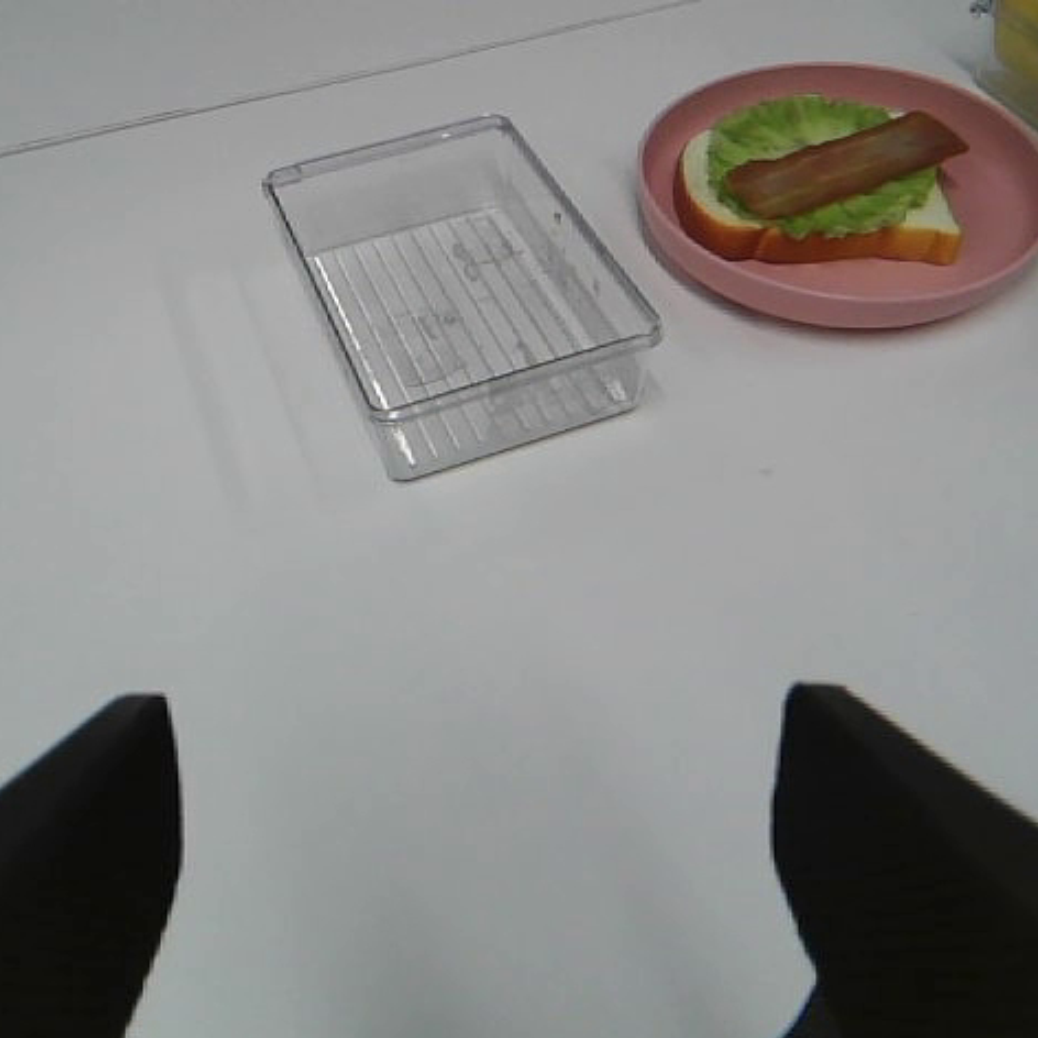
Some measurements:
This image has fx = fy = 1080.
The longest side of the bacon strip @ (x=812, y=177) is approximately 0.120 m.
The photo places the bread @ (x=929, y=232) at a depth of 0.538 m.
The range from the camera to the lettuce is 0.591 m.
